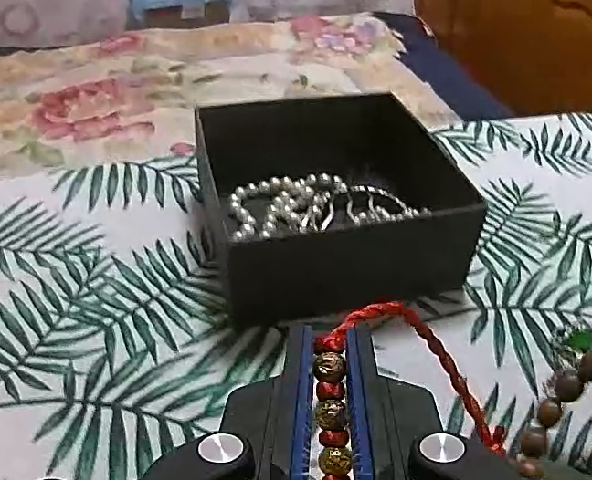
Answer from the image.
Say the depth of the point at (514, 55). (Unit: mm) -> around 1711 mm
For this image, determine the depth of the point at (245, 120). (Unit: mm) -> around 333 mm
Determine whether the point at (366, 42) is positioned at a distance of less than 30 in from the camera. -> no
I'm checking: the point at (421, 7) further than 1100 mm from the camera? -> yes
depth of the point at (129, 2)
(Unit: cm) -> around 189.9 cm
